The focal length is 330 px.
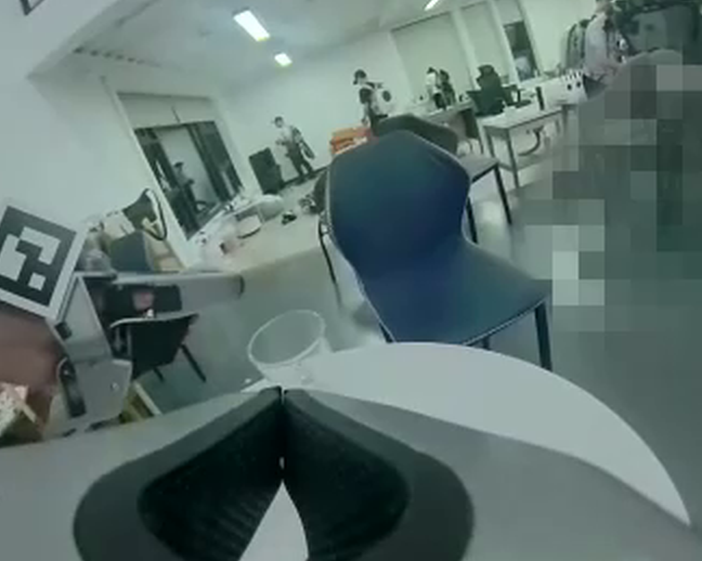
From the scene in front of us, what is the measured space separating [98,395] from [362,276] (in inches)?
36.65

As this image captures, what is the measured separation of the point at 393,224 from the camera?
1021mm

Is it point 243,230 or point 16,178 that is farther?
point 243,230

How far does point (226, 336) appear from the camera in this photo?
2.289 m

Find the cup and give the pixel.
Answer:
(287, 341)

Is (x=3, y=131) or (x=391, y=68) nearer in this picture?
(x=3, y=131)

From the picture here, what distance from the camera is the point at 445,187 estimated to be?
39.59 inches

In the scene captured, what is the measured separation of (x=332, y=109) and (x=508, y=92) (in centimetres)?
340.2

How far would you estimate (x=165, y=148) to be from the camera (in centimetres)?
415.6

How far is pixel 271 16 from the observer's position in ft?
12.076

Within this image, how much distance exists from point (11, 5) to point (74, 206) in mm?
2250

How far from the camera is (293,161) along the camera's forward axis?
20.483 ft

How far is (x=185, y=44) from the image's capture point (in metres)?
3.344

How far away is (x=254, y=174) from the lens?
6.292 metres

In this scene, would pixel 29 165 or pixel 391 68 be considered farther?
pixel 391 68

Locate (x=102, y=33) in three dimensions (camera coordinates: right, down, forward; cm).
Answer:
(-245.2, -248.4, 209.9)

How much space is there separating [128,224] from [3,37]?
2.279 m

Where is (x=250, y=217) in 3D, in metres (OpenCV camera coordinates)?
(-1.785, -1.105, 5.557)
